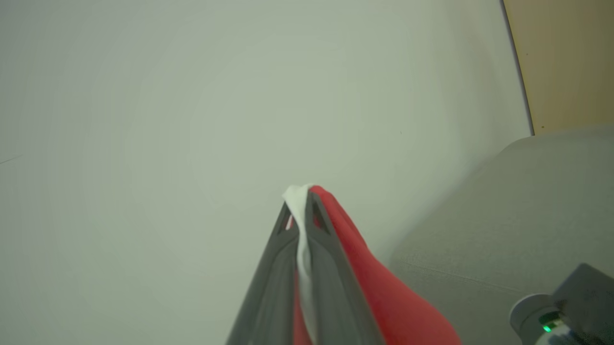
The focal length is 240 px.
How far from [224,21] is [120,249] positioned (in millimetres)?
497

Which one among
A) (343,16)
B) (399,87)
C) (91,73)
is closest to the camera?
(91,73)

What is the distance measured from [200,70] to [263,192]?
0.285 m

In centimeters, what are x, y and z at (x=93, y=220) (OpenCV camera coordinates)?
(-36.6, 6.3, 37.5)

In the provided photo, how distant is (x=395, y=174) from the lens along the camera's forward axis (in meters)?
0.758

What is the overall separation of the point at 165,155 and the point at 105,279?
0.240 metres

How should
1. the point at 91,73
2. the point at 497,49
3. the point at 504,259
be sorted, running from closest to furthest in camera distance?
the point at 91,73, the point at 504,259, the point at 497,49

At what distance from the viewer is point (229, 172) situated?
1.625 feet

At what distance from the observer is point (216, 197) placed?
48.1cm

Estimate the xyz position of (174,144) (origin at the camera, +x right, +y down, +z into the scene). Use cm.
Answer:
(-25.9, -7.4, 44.1)

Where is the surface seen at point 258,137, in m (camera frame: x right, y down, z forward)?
(-0.115, -0.104, 0.528)

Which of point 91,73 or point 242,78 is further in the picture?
point 242,78

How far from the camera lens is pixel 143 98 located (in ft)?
1.359

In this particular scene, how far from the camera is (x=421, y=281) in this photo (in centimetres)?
50.2

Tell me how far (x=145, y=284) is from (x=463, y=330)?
1.973 ft

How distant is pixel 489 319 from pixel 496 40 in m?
1.381

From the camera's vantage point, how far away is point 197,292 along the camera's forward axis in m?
0.455

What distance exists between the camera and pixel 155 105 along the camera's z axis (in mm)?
423

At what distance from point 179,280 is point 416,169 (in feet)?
2.506

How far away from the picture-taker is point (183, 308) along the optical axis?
1.445ft

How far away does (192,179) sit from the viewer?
0.457m

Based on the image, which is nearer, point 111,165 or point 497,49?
point 111,165
